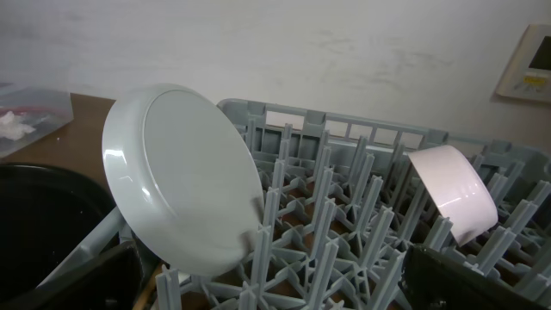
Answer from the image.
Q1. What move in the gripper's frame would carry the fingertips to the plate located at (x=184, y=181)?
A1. Left by 6.9 centimetres; down by 3.8 centimetres; forward by 11.7 centimetres.

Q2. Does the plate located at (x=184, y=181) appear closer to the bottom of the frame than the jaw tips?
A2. No.

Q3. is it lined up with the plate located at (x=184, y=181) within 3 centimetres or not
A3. No.

